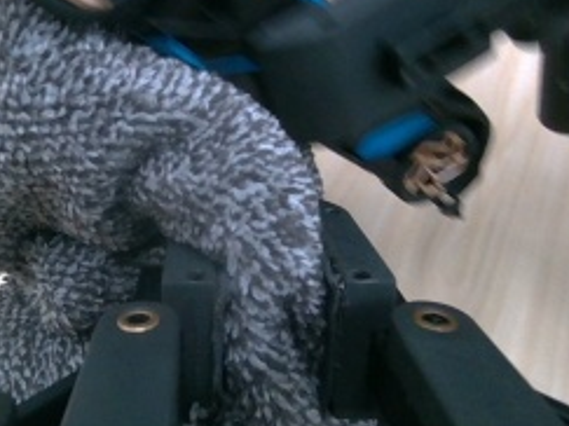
| Distance (the point at (410, 73), the grey looped-pile cloth at (97, 174)) | 57 mm |
| depth at the point at (158, 132) | 81 mm |
| the point at (303, 36) depth | 84 mm |
| the point at (336, 122) depth estimate | 91 mm |
| the grey looped-pile cloth at (97, 174) camera distance | 88 mm |
| estimated 3D distance, the point at (52, 335) to the point at (127, 73) | 53 mm |
| the point at (511, 324) depth | 227 mm |
